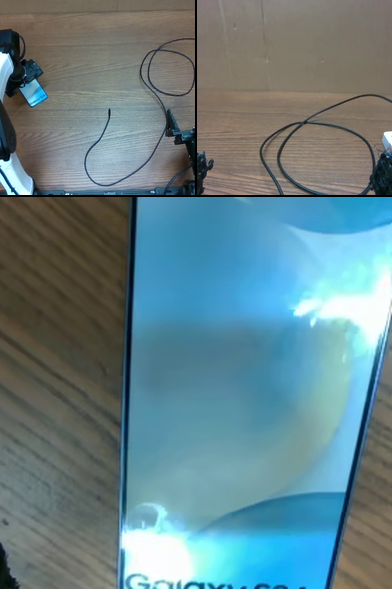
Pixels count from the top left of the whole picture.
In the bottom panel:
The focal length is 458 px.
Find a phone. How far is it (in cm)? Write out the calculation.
Position in the image: (260, 391)
Opposite edges: (124, 379), (375, 389)
Size in the image = √((375 − 124)² + (389 − 379)²) = 251 px
Real size ≈ 7.5 cm
Depth = focal length × real size ÷ size in the image = 458 × 7.5 ÷ 251 = 13.7 cm
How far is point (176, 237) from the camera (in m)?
0.122
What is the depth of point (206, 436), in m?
0.141
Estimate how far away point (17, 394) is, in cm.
14.4
